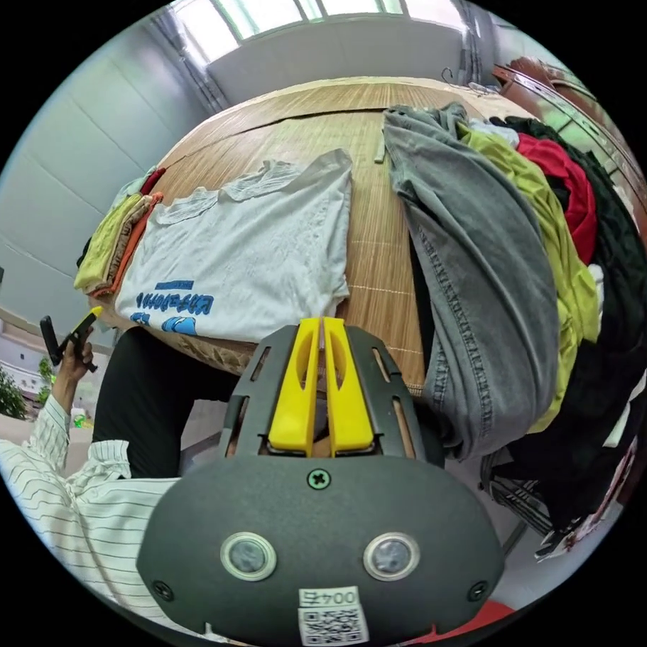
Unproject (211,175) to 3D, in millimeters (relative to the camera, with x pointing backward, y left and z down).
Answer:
(-442, 337, -447)

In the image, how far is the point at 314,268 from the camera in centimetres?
23.6

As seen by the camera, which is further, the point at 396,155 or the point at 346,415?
the point at 396,155

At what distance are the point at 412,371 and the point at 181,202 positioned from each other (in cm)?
67.8

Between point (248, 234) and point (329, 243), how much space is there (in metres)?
0.161

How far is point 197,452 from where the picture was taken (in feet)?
1.359

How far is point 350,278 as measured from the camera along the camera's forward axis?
24.8cm

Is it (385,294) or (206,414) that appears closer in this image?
(385,294)

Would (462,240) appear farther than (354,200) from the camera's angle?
No

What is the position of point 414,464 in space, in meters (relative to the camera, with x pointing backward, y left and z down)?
(-0.045, -0.027, 0.041)

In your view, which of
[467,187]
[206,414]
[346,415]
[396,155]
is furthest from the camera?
[206,414]

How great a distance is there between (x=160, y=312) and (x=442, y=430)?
1.659 feet

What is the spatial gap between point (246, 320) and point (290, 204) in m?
0.204

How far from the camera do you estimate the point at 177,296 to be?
300 millimetres

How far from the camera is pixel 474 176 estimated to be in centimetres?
15.1

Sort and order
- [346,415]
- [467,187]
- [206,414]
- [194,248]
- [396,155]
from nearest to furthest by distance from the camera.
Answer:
[346,415] → [467,187] → [396,155] → [194,248] → [206,414]

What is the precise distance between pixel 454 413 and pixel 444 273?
148 mm

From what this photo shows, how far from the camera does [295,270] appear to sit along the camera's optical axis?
0.257 meters

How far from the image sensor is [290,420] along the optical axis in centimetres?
6.4

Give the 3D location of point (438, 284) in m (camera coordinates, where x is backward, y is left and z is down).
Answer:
(-0.196, -0.127, -0.044)

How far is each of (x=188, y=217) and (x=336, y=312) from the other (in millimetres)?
455

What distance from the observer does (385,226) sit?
0.259 metres

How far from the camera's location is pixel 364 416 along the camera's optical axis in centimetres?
6.6
